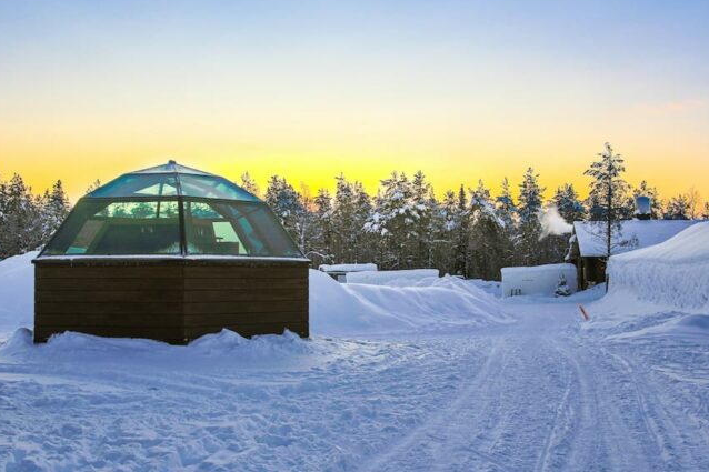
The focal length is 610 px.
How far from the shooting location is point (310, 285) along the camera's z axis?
1770cm

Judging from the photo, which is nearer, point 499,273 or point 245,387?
point 245,387

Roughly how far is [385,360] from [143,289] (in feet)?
14.2

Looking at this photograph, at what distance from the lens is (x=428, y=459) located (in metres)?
5.04

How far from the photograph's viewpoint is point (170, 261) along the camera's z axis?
424 inches

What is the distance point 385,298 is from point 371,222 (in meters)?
34.5

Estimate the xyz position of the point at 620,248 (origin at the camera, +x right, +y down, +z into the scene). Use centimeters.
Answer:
(1658, 77, 3701)

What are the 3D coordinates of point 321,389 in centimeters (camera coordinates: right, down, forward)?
(-43, 203, 814)

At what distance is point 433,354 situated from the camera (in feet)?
37.4

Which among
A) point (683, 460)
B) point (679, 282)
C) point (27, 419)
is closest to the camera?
point (683, 460)

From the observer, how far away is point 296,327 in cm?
1220

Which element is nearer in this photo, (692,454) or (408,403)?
(692,454)

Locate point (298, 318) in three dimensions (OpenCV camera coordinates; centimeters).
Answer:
(-110, 164, 1227)

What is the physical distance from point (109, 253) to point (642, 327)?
41.0 feet

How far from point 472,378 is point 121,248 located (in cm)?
663

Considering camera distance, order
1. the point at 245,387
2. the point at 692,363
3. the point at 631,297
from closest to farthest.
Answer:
the point at 245,387 < the point at 692,363 < the point at 631,297

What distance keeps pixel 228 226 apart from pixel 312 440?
7.04 m

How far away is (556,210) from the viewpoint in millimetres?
66000

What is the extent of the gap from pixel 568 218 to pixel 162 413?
6483cm

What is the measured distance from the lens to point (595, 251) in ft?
125

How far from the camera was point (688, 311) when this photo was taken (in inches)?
625

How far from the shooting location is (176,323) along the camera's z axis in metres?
10.6

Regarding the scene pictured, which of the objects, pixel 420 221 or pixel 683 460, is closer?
pixel 683 460
